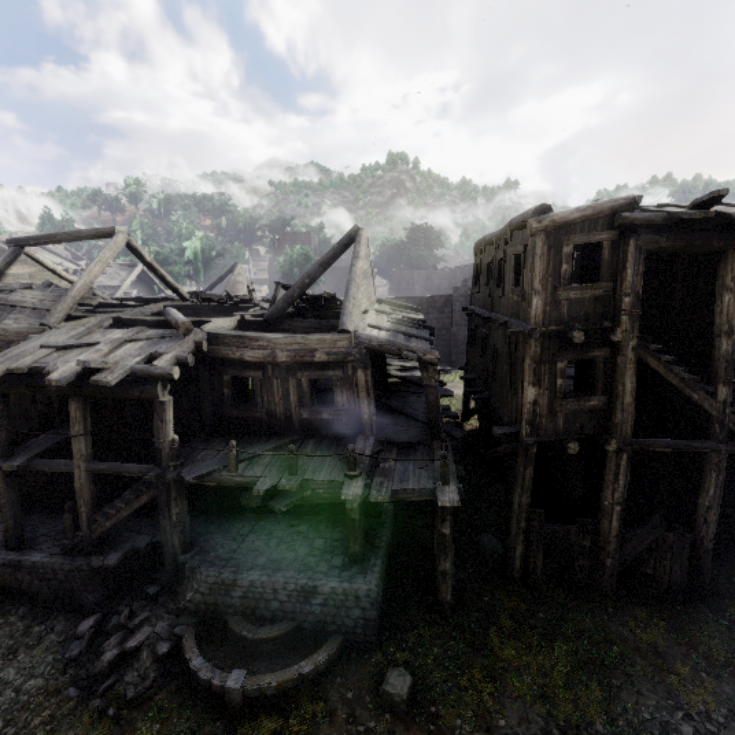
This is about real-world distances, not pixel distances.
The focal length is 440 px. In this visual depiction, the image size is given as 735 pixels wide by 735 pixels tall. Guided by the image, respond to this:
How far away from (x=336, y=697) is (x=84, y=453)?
846 cm

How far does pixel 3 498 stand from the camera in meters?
12.0

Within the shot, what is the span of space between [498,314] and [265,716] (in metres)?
12.1

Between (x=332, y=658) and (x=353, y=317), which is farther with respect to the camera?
(x=353, y=317)

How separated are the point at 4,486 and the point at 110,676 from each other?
229 inches

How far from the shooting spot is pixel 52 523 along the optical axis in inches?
538

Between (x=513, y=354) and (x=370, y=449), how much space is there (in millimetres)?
4739

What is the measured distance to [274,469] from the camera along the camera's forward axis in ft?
36.9

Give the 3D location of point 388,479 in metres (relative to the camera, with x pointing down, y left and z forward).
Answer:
(2.79, -0.54, 11.08)

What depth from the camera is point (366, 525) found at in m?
13.0

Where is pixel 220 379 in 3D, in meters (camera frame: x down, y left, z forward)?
(0.33, 4.39, 13.15)

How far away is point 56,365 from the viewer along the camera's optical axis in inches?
415

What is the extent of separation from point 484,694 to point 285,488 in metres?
6.10

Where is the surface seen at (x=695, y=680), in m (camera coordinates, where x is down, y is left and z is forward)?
(6.79, -7.14, 9.67)

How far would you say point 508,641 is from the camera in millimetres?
10020

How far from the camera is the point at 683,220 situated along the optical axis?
9.92 m

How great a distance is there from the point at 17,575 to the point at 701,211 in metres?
18.7

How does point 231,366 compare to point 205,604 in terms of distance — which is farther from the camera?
point 231,366

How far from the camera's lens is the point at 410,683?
9.58 metres

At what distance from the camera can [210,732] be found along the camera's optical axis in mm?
9120

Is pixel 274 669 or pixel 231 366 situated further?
pixel 231 366
